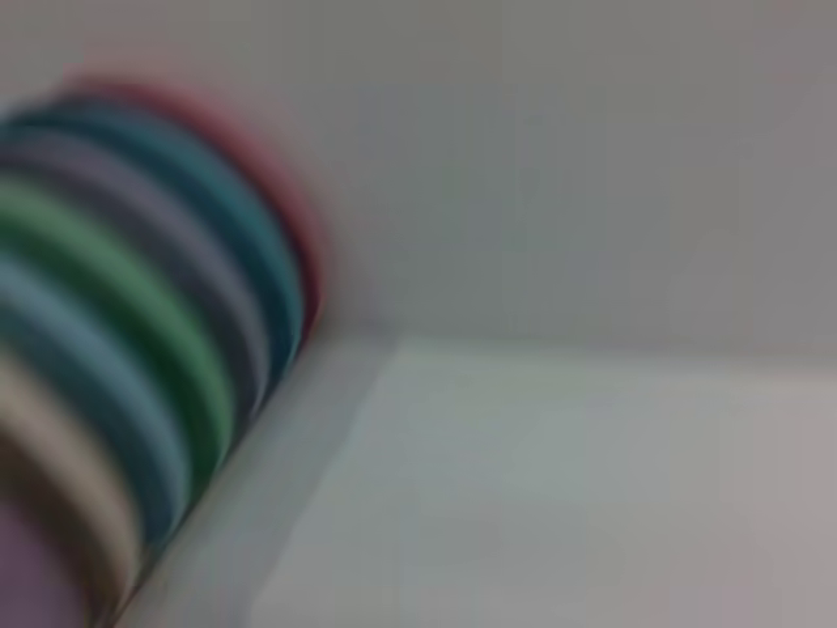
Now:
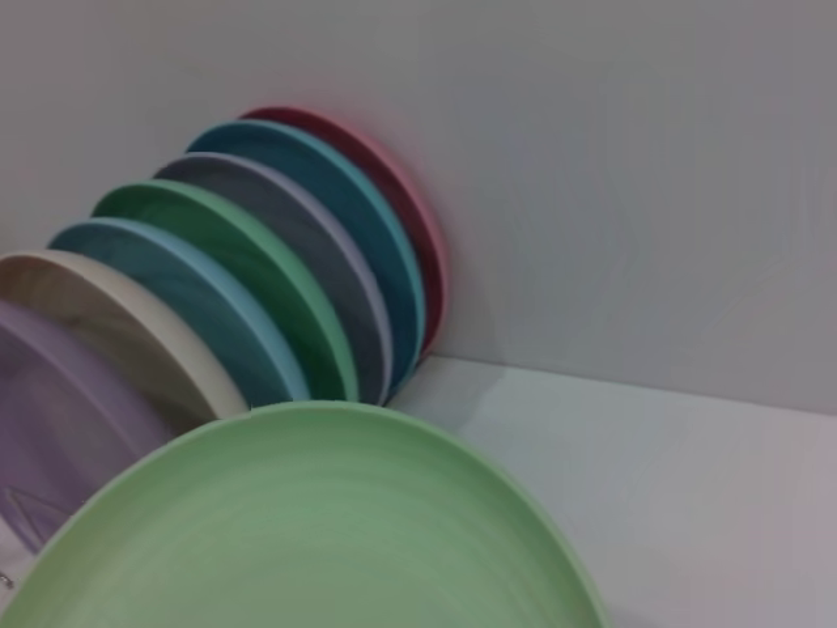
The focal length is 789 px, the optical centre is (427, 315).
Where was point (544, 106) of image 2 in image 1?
[408, 70]
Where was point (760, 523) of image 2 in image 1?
[669, 510]
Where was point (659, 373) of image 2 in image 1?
[555, 353]
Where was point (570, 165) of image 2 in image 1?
[443, 135]
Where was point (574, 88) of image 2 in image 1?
[439, 47]
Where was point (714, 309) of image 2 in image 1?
[607, 283]
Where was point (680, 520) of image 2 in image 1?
[587, 513]
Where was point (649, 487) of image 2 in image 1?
[552, 480]
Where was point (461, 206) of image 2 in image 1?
[325, 186]
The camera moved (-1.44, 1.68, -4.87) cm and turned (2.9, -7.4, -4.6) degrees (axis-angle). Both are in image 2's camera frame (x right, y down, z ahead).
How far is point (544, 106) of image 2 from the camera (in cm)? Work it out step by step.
Match in image 1: (408, 70)
Lens distortion: small
With the camera's turn undone = (408, 70) rotated by (-2.9, 7.4, 4.6) degrees = (528, 115)
Shift in x = 528 - 544 = -16 px
Pixels from centre = 528 - 427 = 101 px
Depth = (focal length * move right - pixels from centre * move ahead) / shift = (789 * (-1.44) - 101 * (-4.87)) / (-16) = (-1136.16 - (-491.87)) / (-16) = -644.29 / (-16) = 40.3 cm
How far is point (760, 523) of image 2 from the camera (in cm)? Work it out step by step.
Match in image 1: (669, 510)
Lens distortion: small
With the camera's turn undone = (669, 510) rotated by (-2.9, 7.4, 4.6) degrees = (771, 588)
Shift in y = 588 - 523 = 65 px
Pixels from centre = 588 - 315 = 273 px
Depth = (focal length * move down - pixels from centre * move ahead) / shift = (789 * 1.68 - 273 * (-4.87)) / 65 = (1325.52 - (-1329.51)) / 65 = 2655.03 / 65 = 40.8 cm
